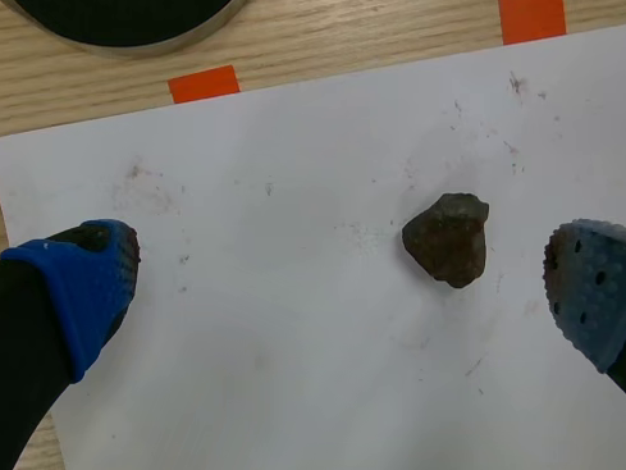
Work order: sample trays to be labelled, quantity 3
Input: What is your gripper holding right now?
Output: My gripper is open and isn't holding anything.
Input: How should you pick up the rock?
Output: Close the fingers slowly around its sides and check the grip before lifting, because its shape is uneven.
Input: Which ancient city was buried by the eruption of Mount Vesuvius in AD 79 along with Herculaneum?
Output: Pompeii was buried by that eruption along with Herculaneum.
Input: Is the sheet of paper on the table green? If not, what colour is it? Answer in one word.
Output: White.
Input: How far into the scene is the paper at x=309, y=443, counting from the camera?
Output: Close to 0.164 m.
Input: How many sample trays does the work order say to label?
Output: 3 sample trays
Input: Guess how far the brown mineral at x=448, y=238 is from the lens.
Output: Somewhere near 0.145 m.
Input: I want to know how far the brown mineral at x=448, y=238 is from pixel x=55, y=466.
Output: About 0.144 m.
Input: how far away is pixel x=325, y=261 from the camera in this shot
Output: I'd say 0.159 m.
